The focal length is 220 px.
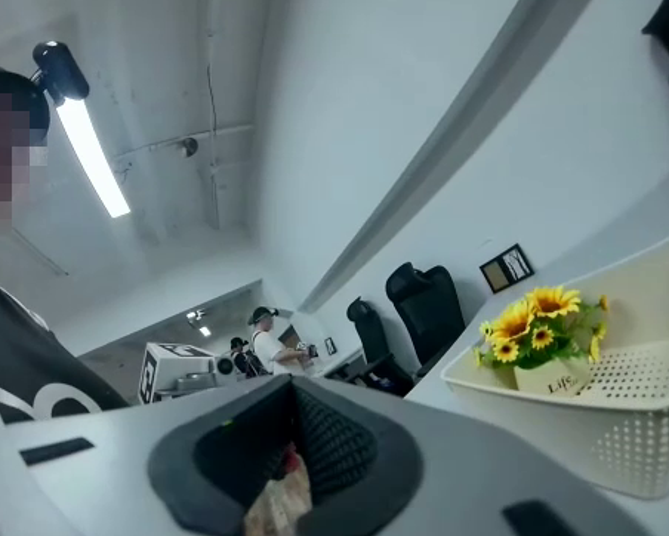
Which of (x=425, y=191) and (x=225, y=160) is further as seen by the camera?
(x=225, y=160)

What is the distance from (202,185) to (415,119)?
2.43 m

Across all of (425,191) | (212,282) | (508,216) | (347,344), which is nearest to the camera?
(508,216)

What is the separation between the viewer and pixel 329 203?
1520mm

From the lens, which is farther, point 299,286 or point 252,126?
point 299,286

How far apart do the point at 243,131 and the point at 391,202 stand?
5.359 ft

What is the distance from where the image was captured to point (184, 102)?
1373 millimetres

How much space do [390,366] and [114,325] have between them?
10.108 ft

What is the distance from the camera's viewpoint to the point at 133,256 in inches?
90.51

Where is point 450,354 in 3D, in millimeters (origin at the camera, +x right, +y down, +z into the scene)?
(414, 300, 732)

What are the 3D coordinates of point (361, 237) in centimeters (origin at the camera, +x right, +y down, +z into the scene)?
(18.9, -20.7, 153.4)

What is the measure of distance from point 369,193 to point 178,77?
5.841ft

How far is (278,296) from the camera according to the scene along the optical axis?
2.80 metres

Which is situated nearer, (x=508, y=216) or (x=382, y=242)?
(x=508, y=216)

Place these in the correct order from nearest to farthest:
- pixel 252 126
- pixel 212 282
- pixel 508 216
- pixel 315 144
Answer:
pixel 508 216 → pixel 315 144 → pixel 252 126 → pixel 212 282

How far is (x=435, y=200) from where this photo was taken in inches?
42.93

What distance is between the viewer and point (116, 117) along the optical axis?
104.8 centimetres

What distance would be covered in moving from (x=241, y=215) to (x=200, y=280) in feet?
3.56

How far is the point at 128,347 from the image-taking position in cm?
385.6

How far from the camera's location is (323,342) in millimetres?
2710

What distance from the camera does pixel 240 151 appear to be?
80.52 inches

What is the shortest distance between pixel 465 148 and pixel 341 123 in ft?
2.21

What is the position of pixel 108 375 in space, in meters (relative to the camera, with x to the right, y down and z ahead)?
(-5.229, 2.600, 3.397)
